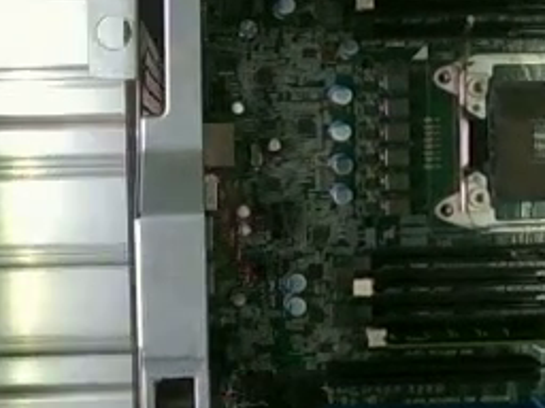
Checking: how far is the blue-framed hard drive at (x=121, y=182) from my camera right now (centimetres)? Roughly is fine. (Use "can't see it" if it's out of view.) can't see it
Pixel (x=1, y=315) — depth (centimetres)? Roughly is fine. 37 cm.
